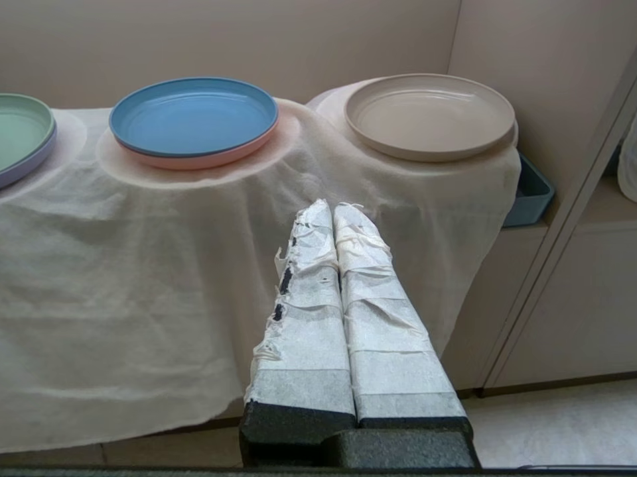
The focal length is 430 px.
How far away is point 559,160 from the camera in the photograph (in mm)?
494

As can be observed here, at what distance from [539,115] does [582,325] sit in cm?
34.0

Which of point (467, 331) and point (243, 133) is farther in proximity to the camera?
point (467, 331)

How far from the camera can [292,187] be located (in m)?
0.472

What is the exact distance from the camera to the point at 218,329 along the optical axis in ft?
1.558

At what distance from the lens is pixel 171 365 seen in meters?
0.469

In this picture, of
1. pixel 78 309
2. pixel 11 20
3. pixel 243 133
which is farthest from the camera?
pixel 11 20

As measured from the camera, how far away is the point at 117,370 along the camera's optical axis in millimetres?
454

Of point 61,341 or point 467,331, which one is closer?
point 61,341

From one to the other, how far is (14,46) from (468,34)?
0.697m

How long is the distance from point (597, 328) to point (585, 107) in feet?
1.264

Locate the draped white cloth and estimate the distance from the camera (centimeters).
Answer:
(70,277), 42.2 centimeters

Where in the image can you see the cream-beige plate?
[428, 114]

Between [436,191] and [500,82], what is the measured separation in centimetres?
24.6

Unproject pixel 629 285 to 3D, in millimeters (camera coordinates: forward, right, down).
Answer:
(612, 432, 65)

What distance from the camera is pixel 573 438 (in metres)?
0.743

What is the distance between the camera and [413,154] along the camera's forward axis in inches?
18.73

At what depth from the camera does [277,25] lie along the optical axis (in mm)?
673

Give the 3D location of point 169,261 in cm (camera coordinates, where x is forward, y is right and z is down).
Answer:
(44.0, -15.6, 2.4)
